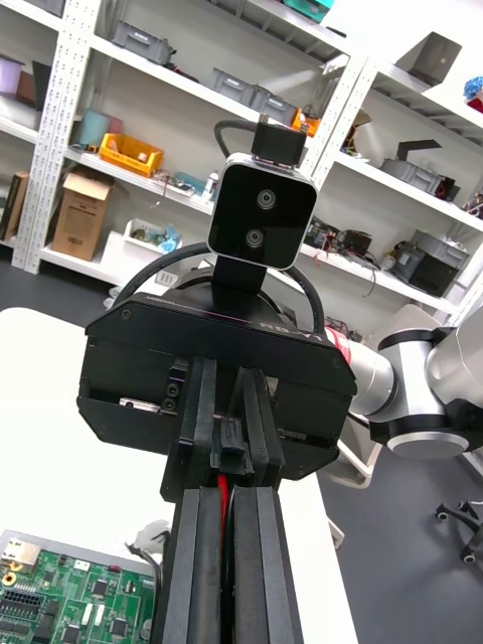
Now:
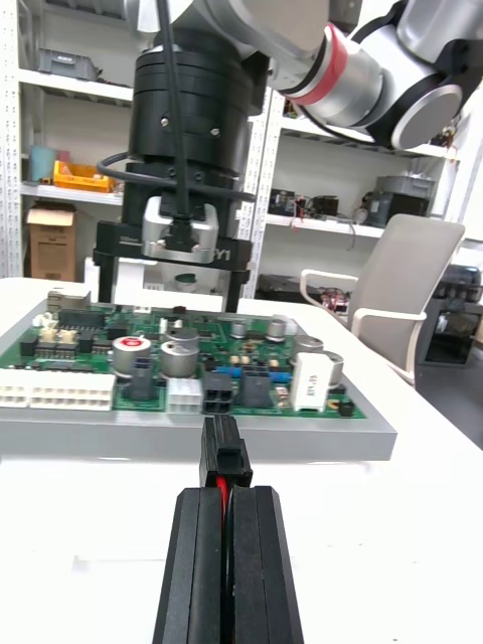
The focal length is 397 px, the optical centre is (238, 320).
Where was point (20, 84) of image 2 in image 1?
[91, 49]
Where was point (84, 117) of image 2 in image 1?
[145, 93]
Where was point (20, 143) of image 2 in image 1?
[76, 106]
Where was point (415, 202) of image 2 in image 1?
[444, 269]
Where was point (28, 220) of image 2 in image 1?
[64, 184]
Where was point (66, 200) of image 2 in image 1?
[106, 174]
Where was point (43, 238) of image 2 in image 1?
[75, 204]
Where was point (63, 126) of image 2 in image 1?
[123, 96]
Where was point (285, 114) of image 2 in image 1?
[342, 148]
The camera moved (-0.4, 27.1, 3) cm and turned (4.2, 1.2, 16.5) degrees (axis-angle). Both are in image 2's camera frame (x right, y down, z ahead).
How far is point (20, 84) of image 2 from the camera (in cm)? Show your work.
Match in image 1: (91, 49)
Lens distortion: too large to triangulate
Depth by eye ≈ 210.0 cm
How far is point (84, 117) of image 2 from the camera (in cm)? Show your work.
Match in image 1: (145, 93)
Lens distortion: small
Corrected for the turn = (145, 93) rotated by (-4.2, -1.2, -16.5) degrees = (85, 164)
Parallax in y = 164 − 117 = 47 px
Pixels from centre = 164 − 320 = -156 px
Depth = (focal length × move down − pixels from centre × move ahead) / parallax = (397 × 27.1 − (-156) × 3) / 47 = (10758.7 − (-468)) / 47 = 11226.7 / 47 = 238.9 cm
